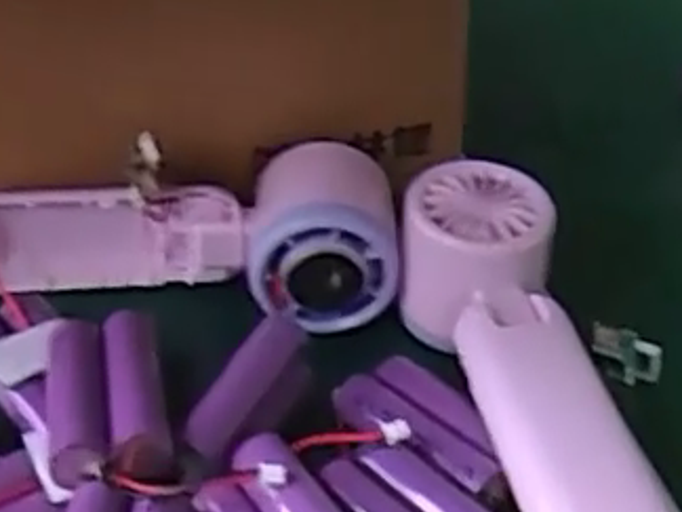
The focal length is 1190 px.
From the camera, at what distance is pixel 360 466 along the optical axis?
381mm

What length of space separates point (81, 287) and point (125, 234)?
0.032 meters

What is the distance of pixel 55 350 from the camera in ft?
1.355

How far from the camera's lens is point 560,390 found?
1.369ft

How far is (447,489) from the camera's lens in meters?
0.376

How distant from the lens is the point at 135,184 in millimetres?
438

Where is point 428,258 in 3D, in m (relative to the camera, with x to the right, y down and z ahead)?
(0.032, 0.000, 0.433)

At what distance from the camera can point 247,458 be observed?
363 millimetres

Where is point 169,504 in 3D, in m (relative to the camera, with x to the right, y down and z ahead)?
(-0.049, 0.071, 0.357)

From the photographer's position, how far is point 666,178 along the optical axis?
653 mm

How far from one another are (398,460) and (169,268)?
0.452ft

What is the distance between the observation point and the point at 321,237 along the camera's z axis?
43.5cm

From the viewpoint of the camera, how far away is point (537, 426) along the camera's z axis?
1.364 ft

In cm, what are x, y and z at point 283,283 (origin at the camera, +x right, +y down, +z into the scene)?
(-2.1, 0.9, 44.6)
